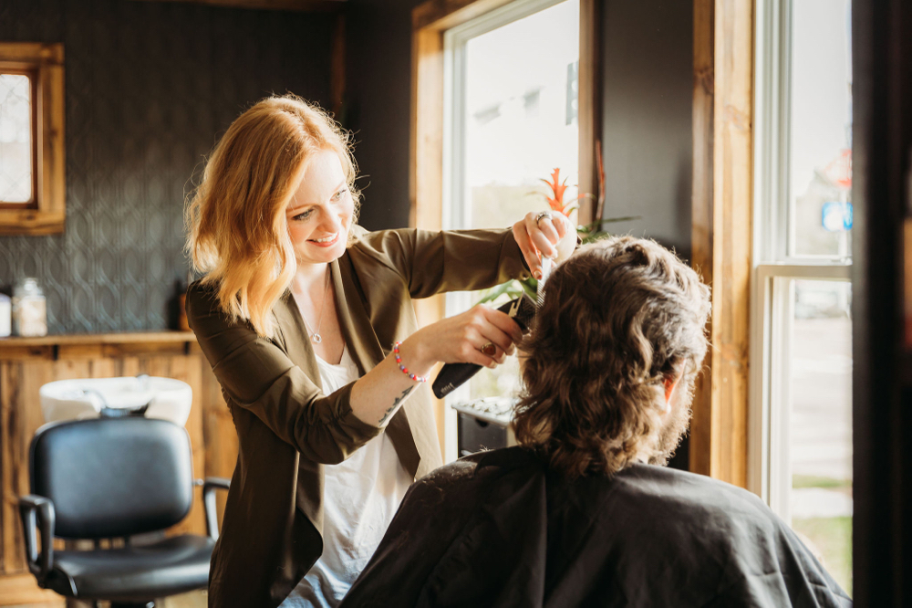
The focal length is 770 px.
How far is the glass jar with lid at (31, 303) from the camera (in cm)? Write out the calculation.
Edge pixels: (27, 277), (30, 336)
Actual span: about 28.8 cm
Span in pixels = sqrt((30 - 27)^2 + (336 - 277)^2) = 59 px
Depth = focal length * actual span / span in pixels = 770 * 28.8 / 59 = 375.9 cm
